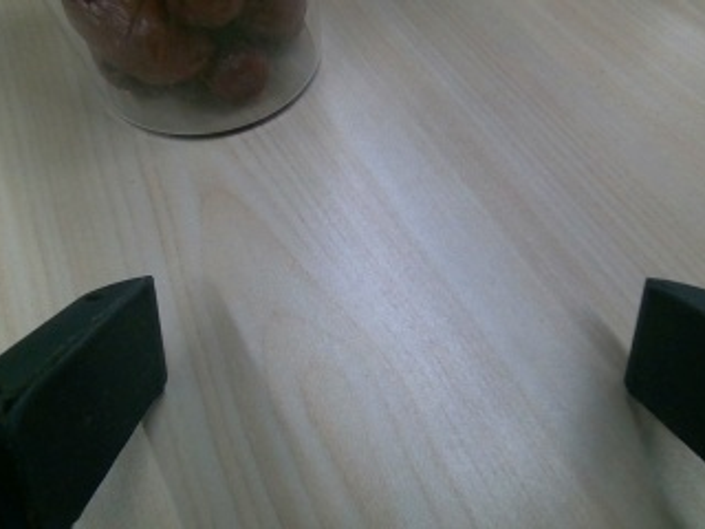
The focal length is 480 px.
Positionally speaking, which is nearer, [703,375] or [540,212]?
[703,375]

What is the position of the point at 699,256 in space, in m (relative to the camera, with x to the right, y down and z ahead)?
(0.079, -0.002, 0.109)

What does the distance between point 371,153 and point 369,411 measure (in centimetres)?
6.4

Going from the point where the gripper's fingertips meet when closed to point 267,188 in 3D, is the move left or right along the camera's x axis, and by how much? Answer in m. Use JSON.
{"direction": "left", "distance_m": 0.029}

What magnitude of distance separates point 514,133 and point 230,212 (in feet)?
0.25

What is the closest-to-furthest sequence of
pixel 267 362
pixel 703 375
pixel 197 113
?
pixel 703 375, pixel 267 362, pixel 197 113

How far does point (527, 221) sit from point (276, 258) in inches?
2.34

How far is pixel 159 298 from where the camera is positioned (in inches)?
4.10

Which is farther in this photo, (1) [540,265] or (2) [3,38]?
(2) [3,38]

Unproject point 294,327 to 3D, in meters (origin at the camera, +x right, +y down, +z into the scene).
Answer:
(-0.012, 0.013, 0.101)

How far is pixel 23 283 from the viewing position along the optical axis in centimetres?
10.6

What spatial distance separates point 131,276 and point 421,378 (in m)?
0.07

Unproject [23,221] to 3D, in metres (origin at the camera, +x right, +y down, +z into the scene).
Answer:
(-0.079, -0.010, 0.114)

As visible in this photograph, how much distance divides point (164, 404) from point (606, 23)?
162 millimetres

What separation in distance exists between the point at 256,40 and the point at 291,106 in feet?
0.07

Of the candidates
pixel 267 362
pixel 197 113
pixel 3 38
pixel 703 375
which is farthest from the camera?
pixel 3 38

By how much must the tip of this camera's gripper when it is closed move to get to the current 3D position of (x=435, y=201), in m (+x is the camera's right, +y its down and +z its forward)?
(0.011, -0.022, 0.004)

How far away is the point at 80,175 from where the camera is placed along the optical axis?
0.394 feet

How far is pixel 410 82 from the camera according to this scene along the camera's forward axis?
13.4 cm

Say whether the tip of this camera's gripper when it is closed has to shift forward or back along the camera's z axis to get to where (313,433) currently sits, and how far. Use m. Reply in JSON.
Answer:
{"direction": "back", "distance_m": 0.021}

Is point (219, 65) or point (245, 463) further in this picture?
point (219, 65)

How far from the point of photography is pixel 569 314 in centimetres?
10.2

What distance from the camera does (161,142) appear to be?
125 millimetres

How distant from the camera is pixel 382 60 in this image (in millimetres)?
139

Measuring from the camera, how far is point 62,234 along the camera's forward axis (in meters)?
0.11

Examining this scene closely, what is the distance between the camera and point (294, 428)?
9.2cm

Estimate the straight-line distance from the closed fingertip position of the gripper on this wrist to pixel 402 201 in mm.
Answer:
22
